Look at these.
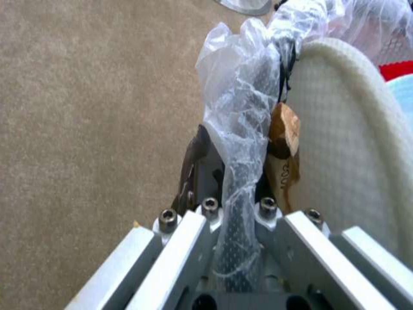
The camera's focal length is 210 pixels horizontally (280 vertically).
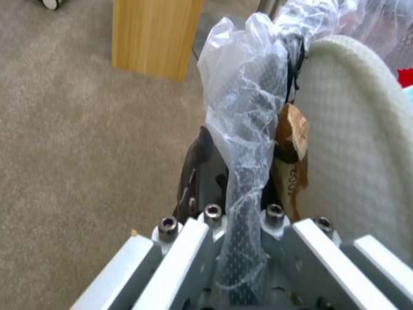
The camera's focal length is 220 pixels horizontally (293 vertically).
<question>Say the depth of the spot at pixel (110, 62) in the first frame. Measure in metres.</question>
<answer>around 0.562 metres</answer>
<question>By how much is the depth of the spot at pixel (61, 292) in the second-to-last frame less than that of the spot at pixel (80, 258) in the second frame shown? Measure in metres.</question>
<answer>0.095 metres</answer>
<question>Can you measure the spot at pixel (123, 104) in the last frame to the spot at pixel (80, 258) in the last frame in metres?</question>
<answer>around 0.352 metres</answer>
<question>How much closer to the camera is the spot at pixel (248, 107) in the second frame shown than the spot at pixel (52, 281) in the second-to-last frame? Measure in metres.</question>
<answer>0.216 metres</answer>
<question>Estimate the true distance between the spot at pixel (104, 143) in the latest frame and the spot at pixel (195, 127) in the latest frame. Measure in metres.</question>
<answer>around 0.271 metres</answer>
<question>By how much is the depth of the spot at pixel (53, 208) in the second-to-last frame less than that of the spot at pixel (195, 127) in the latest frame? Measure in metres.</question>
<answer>0.344 metres</answer>
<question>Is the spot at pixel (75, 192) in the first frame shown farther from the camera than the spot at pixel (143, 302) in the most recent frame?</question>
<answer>yes</answer>
